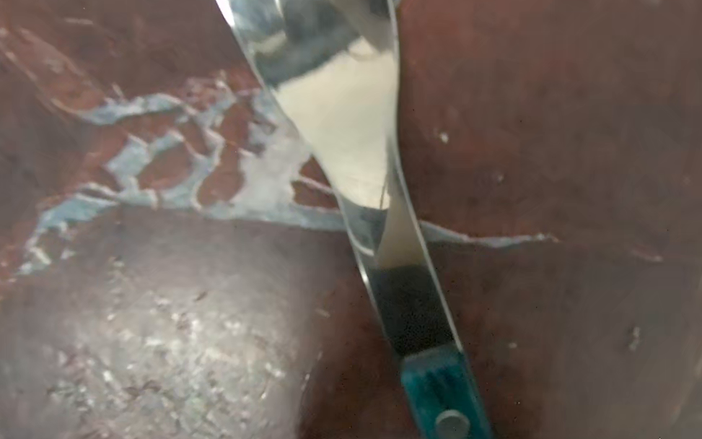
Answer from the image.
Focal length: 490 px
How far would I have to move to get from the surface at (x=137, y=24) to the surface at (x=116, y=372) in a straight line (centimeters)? Around 6.1 centimeters, point to point.
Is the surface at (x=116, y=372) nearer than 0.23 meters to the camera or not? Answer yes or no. yes
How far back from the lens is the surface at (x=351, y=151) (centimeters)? Around 8.1 centimeters.
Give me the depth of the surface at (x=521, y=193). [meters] About 0.081 meters.
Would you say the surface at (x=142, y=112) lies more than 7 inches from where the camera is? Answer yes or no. no
